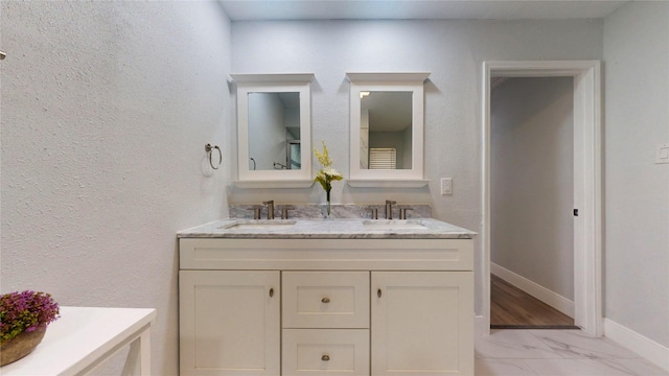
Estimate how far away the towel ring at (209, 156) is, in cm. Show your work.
Edges: (208, 143), (215, 170)
True span ≈ 17.6 cm
Span in the image = √((215 − 208)² + (170 − 143)²) = 28 px
Focal length ≈ 250 px
Distance from the camera = focal length × true span ÷ span in the image = 250 × 17.6 ÷ 28 = 157.1 cm
